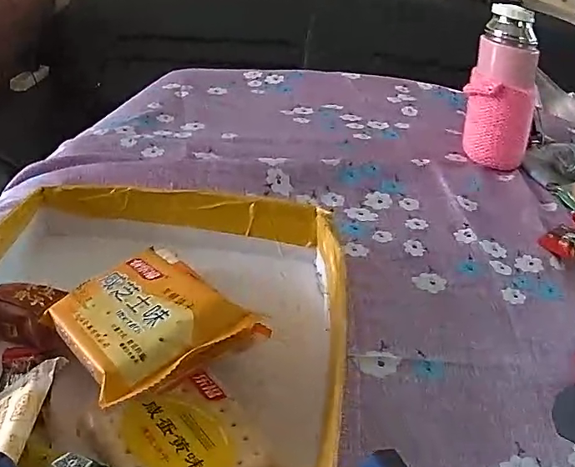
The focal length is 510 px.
Prompt: From where this photo was taken, how far away is point 58,293?
1) 28.0 cm
2) 15.3 cm
Response: 1) 28.0 cm

Prompt: Kindly provide the distance between point 58,293 and point 253,273.
1) 13.1 cm
2) 20.8 cm
3) 33.1 cm
Response: 1) 13.1 cm

Prompt: Report the depth value at point 253,273.
1) 22.6 cm
2) 35.1 cm
3) 54.6 cm
Response: 2) 35.1 cm

